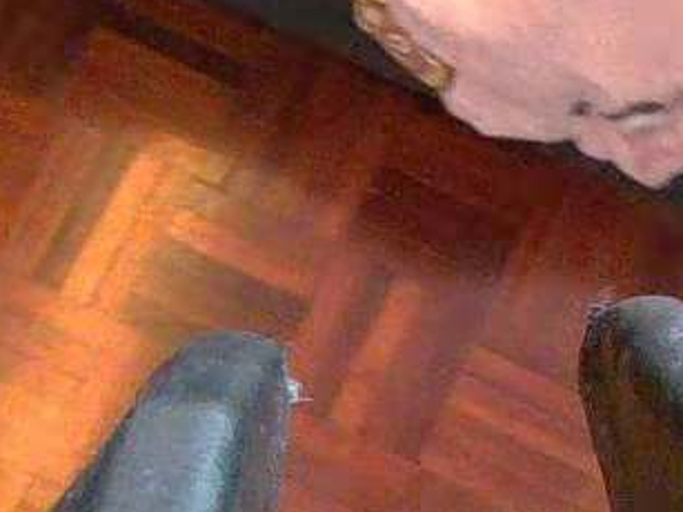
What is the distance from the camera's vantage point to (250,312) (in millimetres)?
740

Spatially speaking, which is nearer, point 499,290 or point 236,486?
point 236,486

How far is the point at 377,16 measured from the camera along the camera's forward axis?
0.575 m

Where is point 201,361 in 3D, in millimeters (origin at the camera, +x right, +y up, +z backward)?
(-13, -10, -83)

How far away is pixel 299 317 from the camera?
73.7 cm

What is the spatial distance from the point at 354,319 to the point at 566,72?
1.131 ft

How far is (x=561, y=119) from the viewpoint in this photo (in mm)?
512

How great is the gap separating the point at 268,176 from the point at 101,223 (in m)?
0.144

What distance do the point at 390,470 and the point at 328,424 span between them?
0.208ft

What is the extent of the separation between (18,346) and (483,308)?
38.0 cm

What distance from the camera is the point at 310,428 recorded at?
2.359ft

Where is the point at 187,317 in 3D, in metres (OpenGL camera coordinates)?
(-0.126, -0.052, -0.740)

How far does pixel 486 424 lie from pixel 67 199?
395 millimetres

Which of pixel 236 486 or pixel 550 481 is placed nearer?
pixel 236 486

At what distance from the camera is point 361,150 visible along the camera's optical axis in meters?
0.757

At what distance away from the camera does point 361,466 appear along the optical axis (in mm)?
712

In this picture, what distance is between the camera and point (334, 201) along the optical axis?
75.3 centimetres

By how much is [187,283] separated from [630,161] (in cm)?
37.9

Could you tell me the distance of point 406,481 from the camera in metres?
0.709

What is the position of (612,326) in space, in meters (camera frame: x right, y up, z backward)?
(0.029, -0.008, -0.092)

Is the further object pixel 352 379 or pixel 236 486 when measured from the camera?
pixel 352 379
